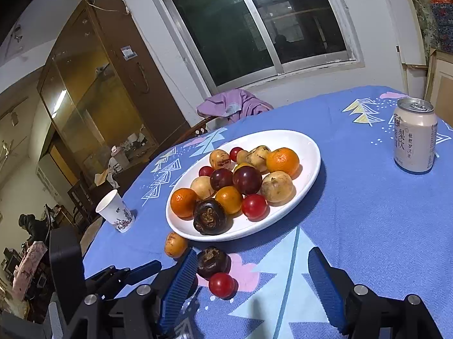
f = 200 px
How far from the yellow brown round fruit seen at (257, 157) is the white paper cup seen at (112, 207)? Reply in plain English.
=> The distance separating the white paper cup seen at (112, 207) and the yellow brown round fruit seen at (257, 157) is roughly 32.4 cm.
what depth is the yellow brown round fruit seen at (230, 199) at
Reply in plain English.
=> Seen from the camera, the yellow brown round fruit seen at (230, 199) lies at a depth of 25.2 cm.
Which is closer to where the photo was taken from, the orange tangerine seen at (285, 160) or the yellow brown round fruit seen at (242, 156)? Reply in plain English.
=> Of the orange tangerine seen at (285, 160) and the yellow brown round fruit seen at (242, 156), nearest the camera position is the orange tangerine.
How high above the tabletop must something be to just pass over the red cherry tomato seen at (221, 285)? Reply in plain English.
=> The top of the red cherry tomato seen at (221, 285) is 2.3 cm above the tabletop.
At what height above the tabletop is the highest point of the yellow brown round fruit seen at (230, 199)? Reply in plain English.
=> The top of the yellow brown round fruit seen at (230, 199) is 4.4 cm above the tabletop.
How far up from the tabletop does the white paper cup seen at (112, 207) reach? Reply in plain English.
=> The white paper cup seen at (112, 207) rises 8.0 cm from the tabletop.
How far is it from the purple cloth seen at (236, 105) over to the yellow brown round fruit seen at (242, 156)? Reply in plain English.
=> The yellow brown round fruit seen at (242, 156) lies at a distance from the purple cloth seen at (236, 105) of about 82.3 cm.
